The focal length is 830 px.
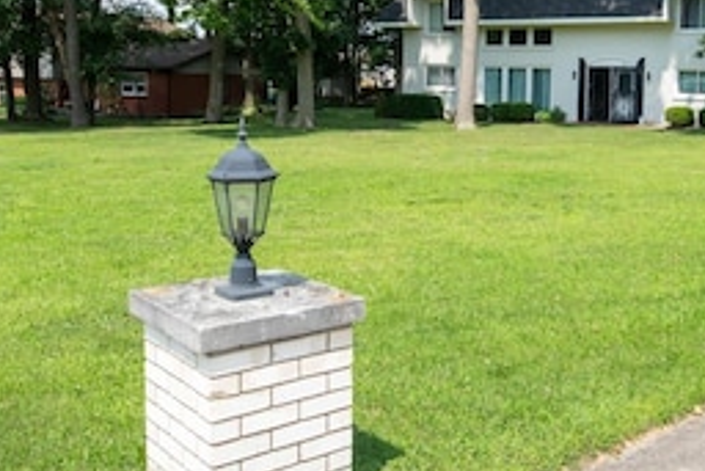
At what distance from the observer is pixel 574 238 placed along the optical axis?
27.5 feet

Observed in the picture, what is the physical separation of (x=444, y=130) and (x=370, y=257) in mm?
18135

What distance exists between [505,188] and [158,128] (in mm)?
17541

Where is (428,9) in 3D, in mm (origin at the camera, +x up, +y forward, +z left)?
(9200, 32738, -3158)

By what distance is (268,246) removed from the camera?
8.19 metres

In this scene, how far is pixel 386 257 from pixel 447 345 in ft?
8.10

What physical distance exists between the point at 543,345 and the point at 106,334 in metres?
2.82

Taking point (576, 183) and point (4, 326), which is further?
point (576, 183)

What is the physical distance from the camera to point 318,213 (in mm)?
10055

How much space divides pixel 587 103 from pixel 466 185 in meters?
19.1

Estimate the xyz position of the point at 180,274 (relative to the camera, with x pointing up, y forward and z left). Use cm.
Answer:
(-28, 715, 137)

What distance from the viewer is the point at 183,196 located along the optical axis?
11.5 meters

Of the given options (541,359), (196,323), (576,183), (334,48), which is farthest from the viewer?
(334,48)

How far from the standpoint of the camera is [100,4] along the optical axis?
1228 inches

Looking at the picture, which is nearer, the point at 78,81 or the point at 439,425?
the point at 439,425

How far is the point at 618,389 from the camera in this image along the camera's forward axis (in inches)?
177

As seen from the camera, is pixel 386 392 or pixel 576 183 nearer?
pixel 386 392

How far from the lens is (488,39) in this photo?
31.8 metres

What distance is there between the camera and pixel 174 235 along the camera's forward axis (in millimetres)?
8853

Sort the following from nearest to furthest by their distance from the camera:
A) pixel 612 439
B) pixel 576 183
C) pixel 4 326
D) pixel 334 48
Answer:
pixel 612 439 → pixel 4 326 → pixel 576 183 → pixel 334 48

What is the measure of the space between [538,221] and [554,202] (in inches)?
57.2

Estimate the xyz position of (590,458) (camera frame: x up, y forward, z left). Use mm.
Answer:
(-1019, 3855, -1117)

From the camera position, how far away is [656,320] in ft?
18.4
